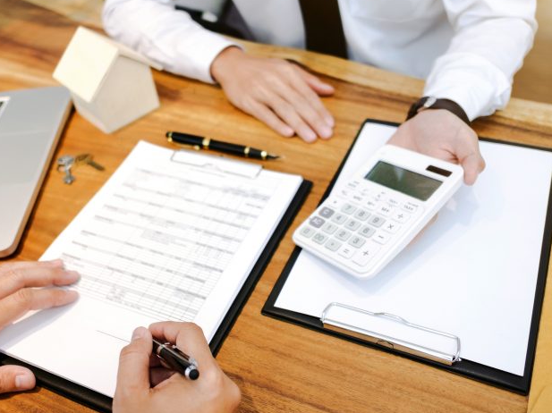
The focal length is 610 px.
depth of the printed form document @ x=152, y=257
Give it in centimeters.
55.0

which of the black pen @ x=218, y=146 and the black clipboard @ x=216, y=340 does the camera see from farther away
black pen

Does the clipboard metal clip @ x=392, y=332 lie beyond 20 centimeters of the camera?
yep

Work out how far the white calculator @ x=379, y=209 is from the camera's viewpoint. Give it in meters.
0.515

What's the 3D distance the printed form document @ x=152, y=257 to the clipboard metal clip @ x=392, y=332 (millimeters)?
218

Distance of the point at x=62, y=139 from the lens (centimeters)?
72.2

